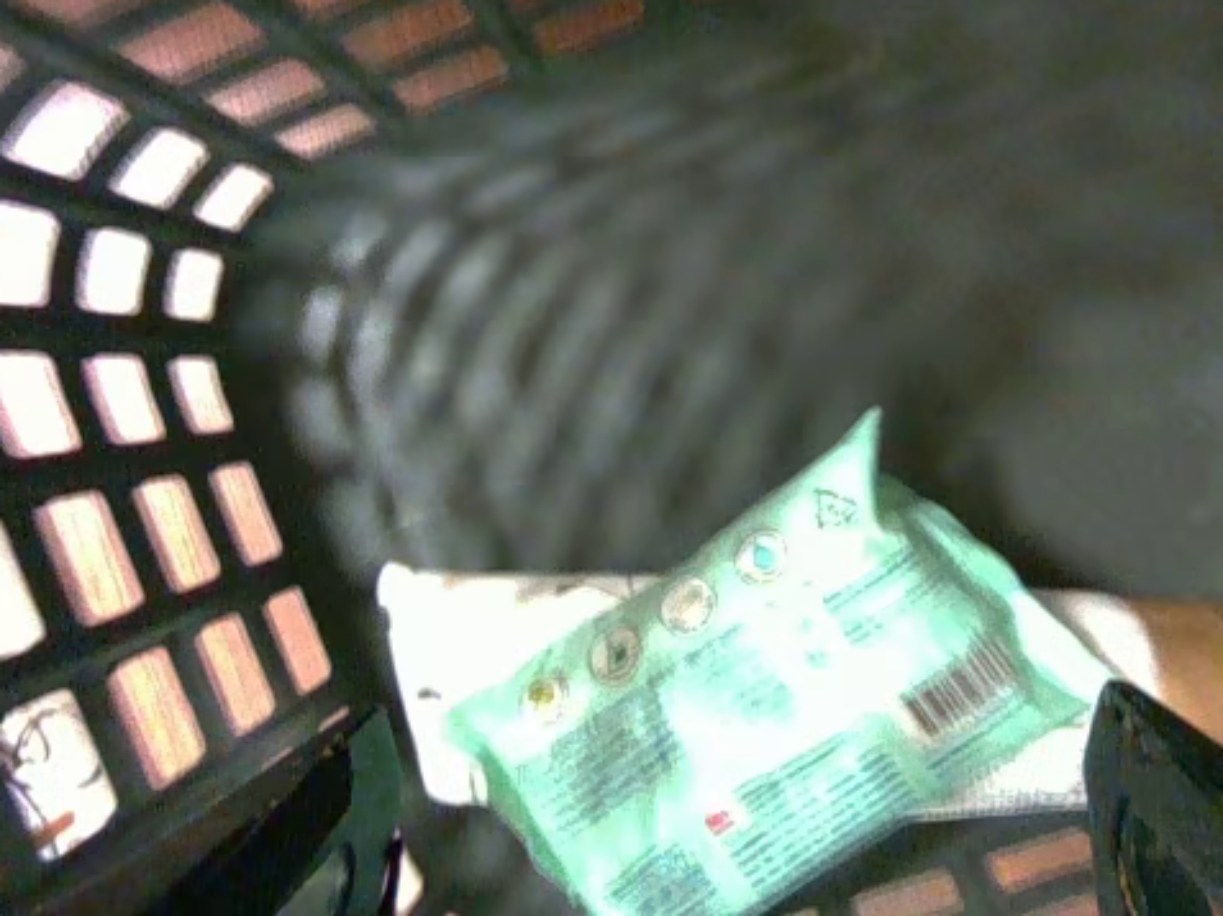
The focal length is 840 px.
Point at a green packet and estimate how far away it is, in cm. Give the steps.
Position in the image: (803, 688)
Edges: (544, 869), (989, 552)
Size in pixels = sqrt((989 - 544)^2 + (869 - 552)^2) = 546 px
True size: about 11.5 cm
Distance from the camera = focal length * true size / size in pixels = 840 * 11.5 / 546 = 17.7 cm
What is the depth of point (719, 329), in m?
0.226
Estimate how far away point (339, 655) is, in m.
0.222
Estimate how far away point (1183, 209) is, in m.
0.216
